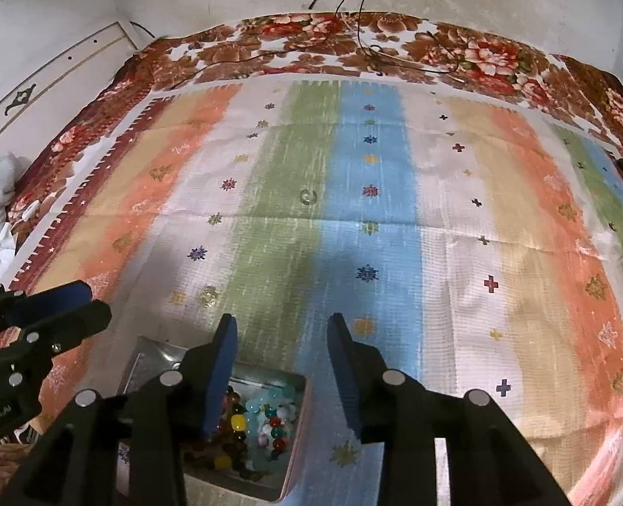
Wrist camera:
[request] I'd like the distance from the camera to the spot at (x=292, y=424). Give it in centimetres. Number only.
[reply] 20.8
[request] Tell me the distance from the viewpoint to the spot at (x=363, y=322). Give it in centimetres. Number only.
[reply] 26.7
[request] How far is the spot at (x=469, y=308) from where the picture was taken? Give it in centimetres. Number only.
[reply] 26.3
